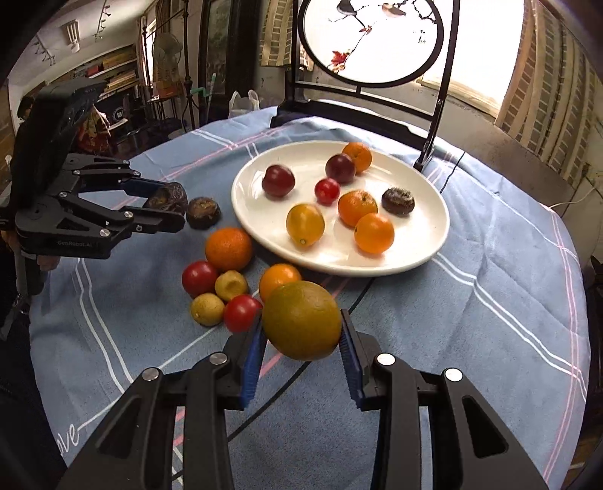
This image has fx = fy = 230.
Prompt: If you set aside whichever of the yellow-green fruit at x=300, y=313 and the tomato at x=241, y=308 is farther from the camera, is the tomato at x=241, y=308 what remains?
Response: no

Prompt: Suppose a laser rangefinder on the camera measures both. Which reflection returns later, the tomato at x=241, y=308 or the yellow-green fruit at x=300, y=313?
Response: the tomato

Prompt: If the dark brown round fruit at x=340, y=167 slides left in the image, does the sideways gap between it and the tomato at x=241, y=308 get smaller?
Response: yes

Prompt: If the tomato at x=241, y=308 is towed to the left on screen, is it being pulled toward the dark brown round fruit at x=340, y=167?
Response: no

